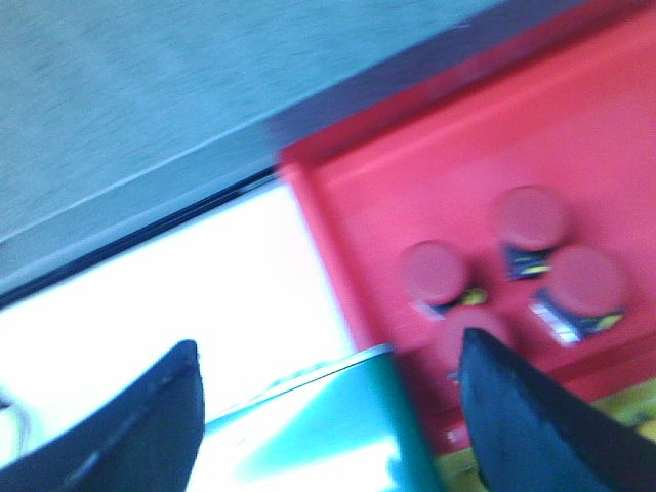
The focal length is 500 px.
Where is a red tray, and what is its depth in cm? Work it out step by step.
Location: (564, 122)
Edges: (469, 90), (588, 399)
Span in pixels = sqrt((588 - 469)**2 + (399 - 90)**2) = 331 px
Actual span ~ 23.2 cm
Depth = focal length * actual span / span in pixels = 500 * 23.2 / 331 = 35.0 cm
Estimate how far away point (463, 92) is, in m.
0.39
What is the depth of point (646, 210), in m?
0.33
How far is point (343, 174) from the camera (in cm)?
40.3
